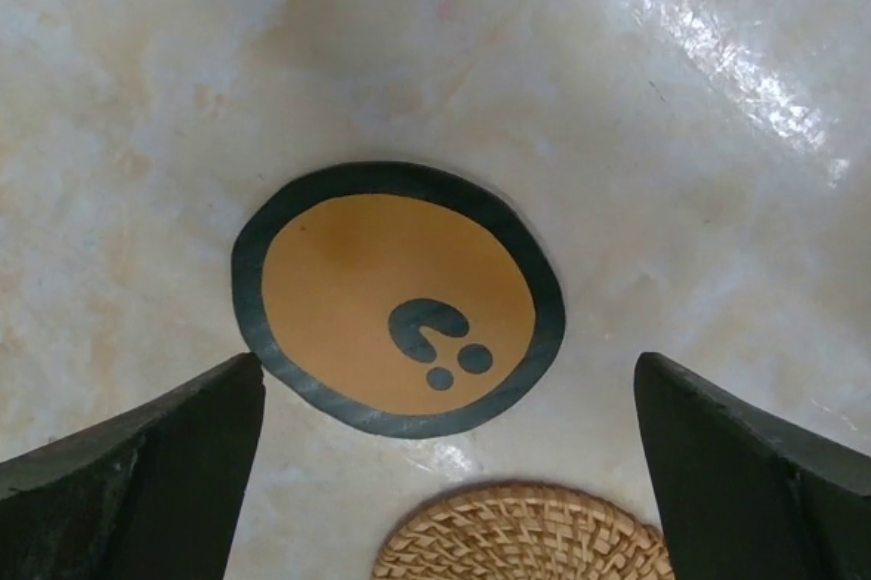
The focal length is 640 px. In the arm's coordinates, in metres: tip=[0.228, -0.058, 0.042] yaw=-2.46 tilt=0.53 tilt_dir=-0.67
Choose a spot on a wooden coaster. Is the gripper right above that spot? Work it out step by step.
Wooden coaster: pixel (398, 293)
Going straight down, the gripper lands at: (464, 316)
Gap right in the picture ≈ -0.018 m
Gap up in the picture ≈ 0.005 m
Picture right, in the arm's axes = (cos(yaw), sin(yaw)) = (cos(-2.46), sin(-2.46)) = (-0.777, -0.630)
Picture up, in the arm's axes = (-sin(yaw), cos(yaw)) = (0.630, -0.777)
Move = gap right · picture right + gap up · picture up = -0.018 · (-0.777, -0.630) + 0.005 · (0.630, -0.777) = (0.017, 0.007) m
New position = tip + move = (0.228, -0.058) + (0.017, 0.007) = (0.245, -0.051) m
Length of the move = √(0.017² + 0.007²) = 0.018 m
Lined up (within 0.02 m)? 0.018 < 0.02, so yes
